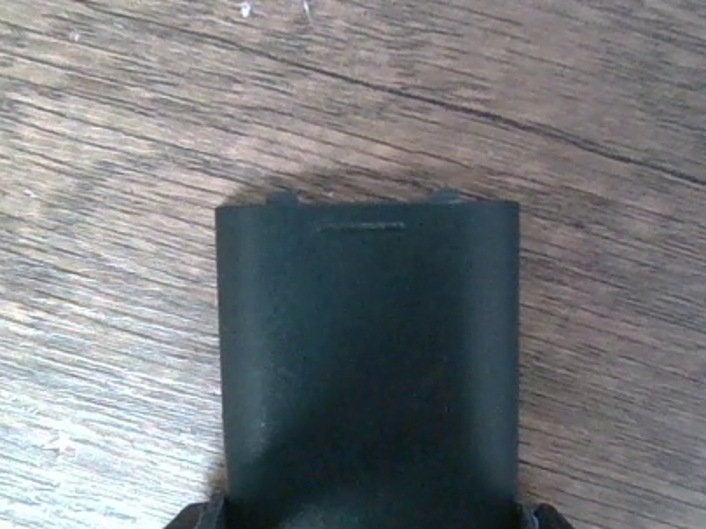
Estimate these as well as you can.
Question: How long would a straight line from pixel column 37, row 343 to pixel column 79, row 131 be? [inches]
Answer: 1.2 inches

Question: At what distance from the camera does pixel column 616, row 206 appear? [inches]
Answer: 3.4 inches

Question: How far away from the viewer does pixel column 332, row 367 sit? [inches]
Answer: 3.3 inches

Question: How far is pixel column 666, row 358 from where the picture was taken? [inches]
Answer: 3.5 inches

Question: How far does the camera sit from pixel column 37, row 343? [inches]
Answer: 3.9 inches

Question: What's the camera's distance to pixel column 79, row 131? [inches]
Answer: 3.7 inches

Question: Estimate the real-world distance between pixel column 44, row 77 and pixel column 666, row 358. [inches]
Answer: 3.6 inches

